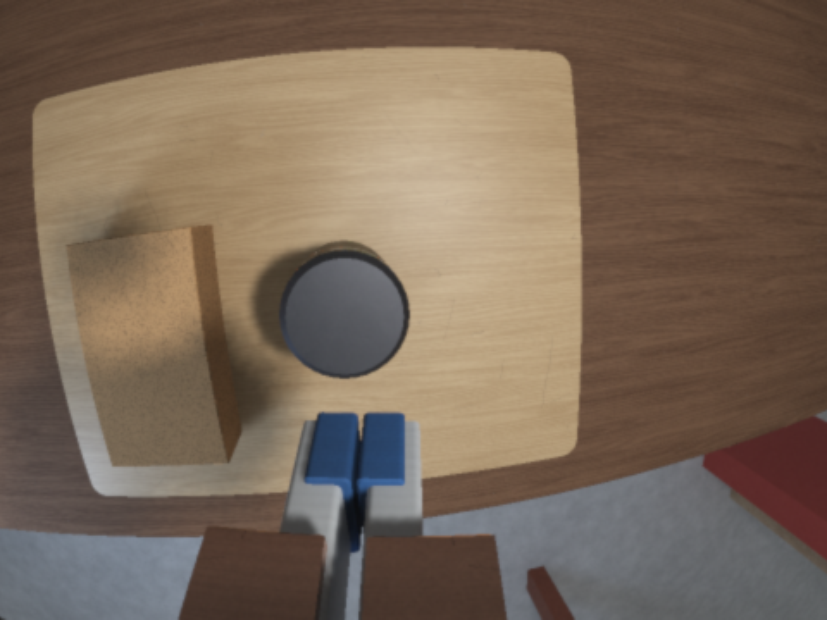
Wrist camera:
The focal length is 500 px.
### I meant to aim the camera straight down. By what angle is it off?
~14°

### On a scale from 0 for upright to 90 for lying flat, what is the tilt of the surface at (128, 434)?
~90°

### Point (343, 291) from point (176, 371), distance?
~144 mm

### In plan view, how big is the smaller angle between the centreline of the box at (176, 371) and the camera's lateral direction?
~86°

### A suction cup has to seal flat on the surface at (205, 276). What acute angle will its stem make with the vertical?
~90°

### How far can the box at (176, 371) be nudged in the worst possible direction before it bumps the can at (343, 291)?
~61 mm

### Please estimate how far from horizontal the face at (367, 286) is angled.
~0°

